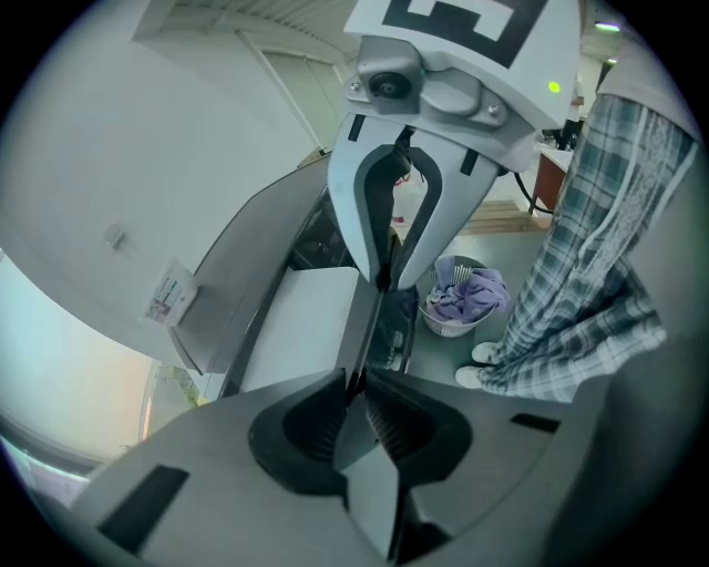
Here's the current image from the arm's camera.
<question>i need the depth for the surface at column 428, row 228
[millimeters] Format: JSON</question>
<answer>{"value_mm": 93}</answer>
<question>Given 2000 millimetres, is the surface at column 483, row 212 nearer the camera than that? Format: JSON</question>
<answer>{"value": true}</answer>
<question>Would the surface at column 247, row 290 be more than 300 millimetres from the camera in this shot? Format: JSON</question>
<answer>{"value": false}</answer>
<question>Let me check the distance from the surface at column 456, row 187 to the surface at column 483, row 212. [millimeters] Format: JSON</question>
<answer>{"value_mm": 1571}</answer>
